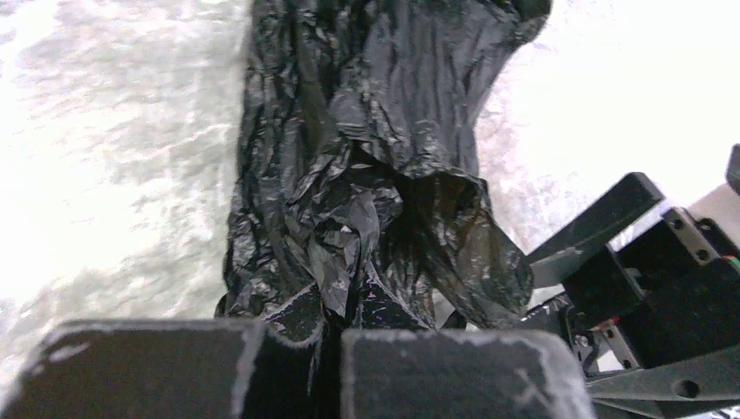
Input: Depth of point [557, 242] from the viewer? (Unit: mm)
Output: 238 mm or so.
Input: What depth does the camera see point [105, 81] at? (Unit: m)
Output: 0.204 m, roughly.
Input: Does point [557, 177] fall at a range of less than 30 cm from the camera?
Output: no
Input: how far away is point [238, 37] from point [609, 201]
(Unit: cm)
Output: Close to 25.7 cm.
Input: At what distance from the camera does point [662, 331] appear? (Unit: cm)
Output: Looks like 21.5 cm.
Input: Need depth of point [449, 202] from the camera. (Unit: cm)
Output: Point [449, 202] sits about 18.4 cm away.
